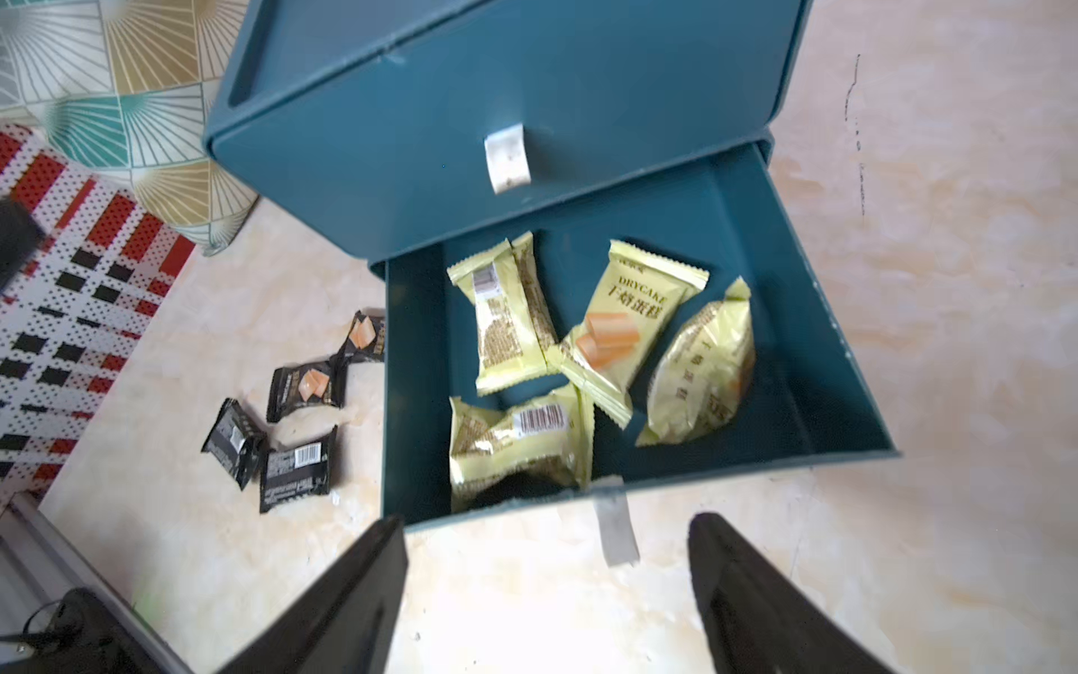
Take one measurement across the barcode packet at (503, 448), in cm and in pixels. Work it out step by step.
Physical size ≈ 7.1 cm
Endpoints: (449, 455), (593, 438)
Apparent size = √((593 − 449)² + (455 − 438)²) = 145 px
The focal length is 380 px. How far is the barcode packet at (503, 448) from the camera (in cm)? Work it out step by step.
Depth = focal length × physical size ÷ apparent size = 380 × 7.1 ÷ 145 = 18.6 cm
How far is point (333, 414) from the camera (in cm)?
35.8
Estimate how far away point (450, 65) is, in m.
0.111
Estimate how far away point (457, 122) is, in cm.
12.6
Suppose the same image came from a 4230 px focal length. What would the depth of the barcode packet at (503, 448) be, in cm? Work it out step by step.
Depth = focal length × physical size ÷ apparent size = 4230 × 7.1 ÷ 145 = 207.1 cm
